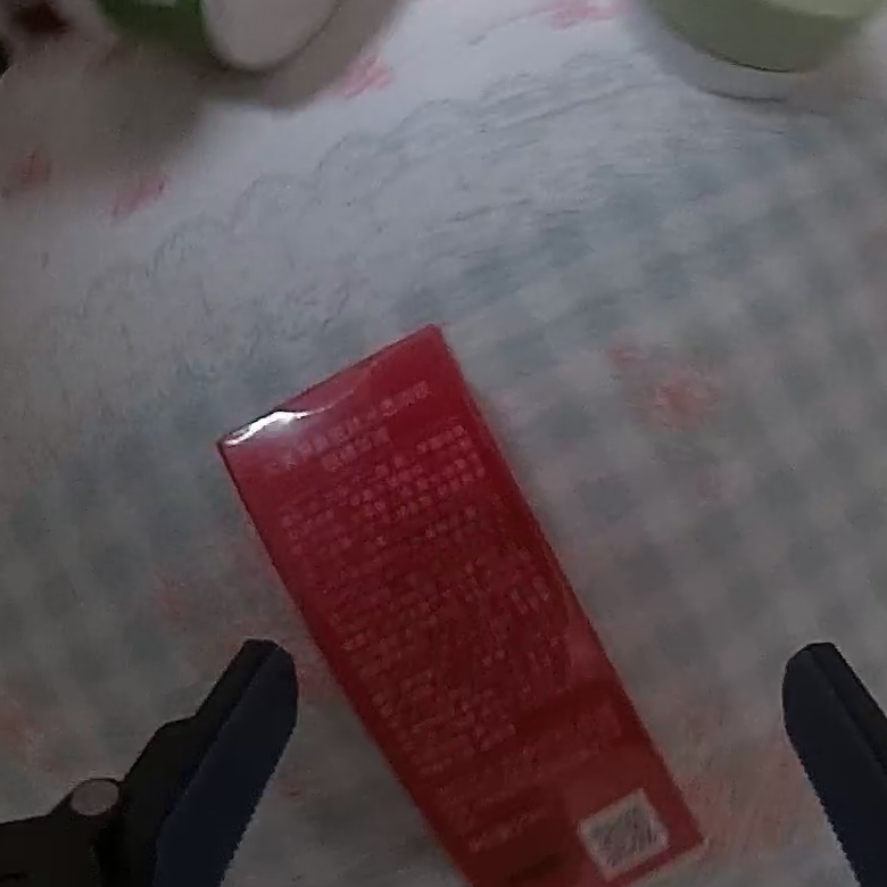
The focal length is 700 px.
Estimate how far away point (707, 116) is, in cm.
16.2
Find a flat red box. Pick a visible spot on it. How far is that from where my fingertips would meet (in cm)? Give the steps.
Where the fingertips would meet: pixel (540, 657), depth ≈ 12.9 cm
Flat red box: pixel (455, 623), depth ≈ 11.0 cm
Ahead = object depth - fingertip depth = 11.0 - 12.9 = -1.9 cm
Right of the fingertips ≈ -1.4 cm
Down from the fingertips ≈ -1.1 cm
Total distance = sqrt(ahead^2 + right^2 + down^2) = sqrt((-1.9)^2 + (-1.4)^2 + (-1.1)^2) = 2.6 cm
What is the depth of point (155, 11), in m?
0.105
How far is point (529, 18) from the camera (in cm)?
15.7
